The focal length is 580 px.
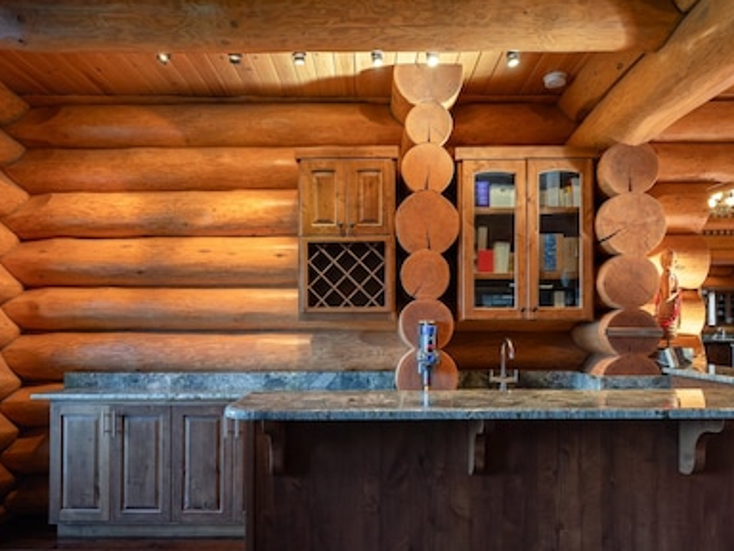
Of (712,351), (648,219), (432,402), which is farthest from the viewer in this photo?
(712,351)

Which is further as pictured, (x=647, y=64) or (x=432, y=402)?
(x=647, y=64)

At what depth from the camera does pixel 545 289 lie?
13.3 ft

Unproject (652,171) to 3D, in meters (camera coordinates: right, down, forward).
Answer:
(1.89, -0.68, 3.90)

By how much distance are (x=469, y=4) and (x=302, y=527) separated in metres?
2.55

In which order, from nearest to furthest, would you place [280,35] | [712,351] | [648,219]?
[280,35]
[648,219]
[712,351]

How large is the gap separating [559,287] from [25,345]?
402 cm

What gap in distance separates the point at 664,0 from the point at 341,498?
2.78 meters

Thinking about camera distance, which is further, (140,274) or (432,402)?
(140,274)

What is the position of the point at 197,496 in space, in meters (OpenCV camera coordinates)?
(-1.18, 1.55, 3.94)

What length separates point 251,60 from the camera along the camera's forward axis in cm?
399

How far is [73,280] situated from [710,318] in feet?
37.7

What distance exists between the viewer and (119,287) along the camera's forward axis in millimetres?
4566

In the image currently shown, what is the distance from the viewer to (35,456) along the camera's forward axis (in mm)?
4371

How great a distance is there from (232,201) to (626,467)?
3.31 m

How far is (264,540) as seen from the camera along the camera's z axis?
235 centimetres

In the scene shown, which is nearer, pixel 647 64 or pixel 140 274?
pixel 647 64

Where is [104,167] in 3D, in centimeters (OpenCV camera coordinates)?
(-203, -82, 455)

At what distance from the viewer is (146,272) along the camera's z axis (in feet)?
14.7

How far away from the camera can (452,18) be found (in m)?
2.93

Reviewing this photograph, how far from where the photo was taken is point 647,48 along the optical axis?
119 inches

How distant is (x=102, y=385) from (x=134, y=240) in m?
1.15

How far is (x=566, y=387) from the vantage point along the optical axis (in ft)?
14.1
